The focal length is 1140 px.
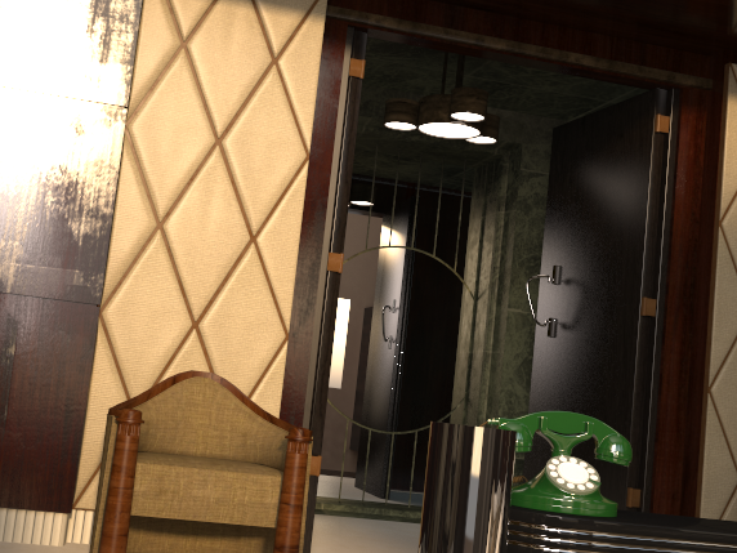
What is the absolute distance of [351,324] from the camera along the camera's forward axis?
567 centimetres

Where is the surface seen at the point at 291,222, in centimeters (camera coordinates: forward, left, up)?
(365, 25, 17)

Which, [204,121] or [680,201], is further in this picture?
[680,201]

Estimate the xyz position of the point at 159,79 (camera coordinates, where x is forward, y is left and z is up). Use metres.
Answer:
(3.58, 0.66, 0.62)

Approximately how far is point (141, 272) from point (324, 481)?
7.69 ft

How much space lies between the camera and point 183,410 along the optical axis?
3.36 metres

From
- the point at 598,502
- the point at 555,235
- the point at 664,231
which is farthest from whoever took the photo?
the point at 555,235

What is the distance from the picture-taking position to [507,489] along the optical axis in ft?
4.07

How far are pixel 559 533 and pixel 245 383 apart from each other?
87.5 inches

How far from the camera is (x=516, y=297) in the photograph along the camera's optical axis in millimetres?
5575

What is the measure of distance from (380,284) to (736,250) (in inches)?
81.0

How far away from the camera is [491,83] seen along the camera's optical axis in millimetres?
5221

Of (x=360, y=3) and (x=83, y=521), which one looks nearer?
(x=83, y=521)

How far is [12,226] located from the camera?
3315 mm

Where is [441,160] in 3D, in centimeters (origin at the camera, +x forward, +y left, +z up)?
(587, -37, 60)

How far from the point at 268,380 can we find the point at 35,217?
0.88m

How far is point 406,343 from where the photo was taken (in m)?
5.74

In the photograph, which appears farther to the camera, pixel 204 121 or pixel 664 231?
pixel 664 231

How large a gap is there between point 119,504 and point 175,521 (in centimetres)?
47

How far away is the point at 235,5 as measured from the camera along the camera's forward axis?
3657 millimetres

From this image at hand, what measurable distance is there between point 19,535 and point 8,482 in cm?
16

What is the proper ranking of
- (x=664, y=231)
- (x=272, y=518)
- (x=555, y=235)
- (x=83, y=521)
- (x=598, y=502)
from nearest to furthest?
(x=598, y=502) < (x=272, y=518) < (x=83, y=521) < (x=664, y=231) < (x=555, y=235)

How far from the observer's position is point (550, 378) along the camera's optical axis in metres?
4.69
